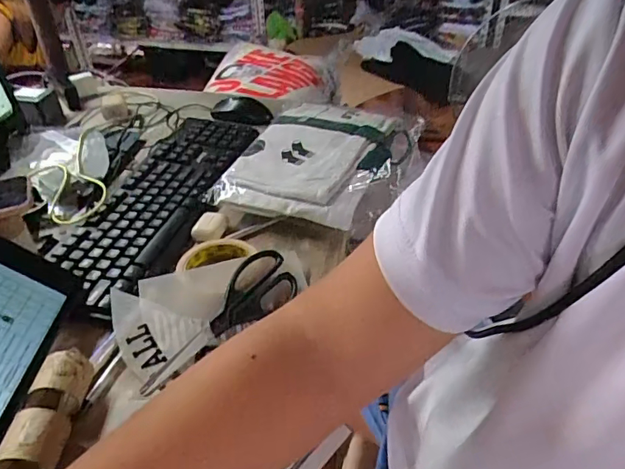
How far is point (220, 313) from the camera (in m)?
0.496
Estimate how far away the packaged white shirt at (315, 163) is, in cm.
70.1
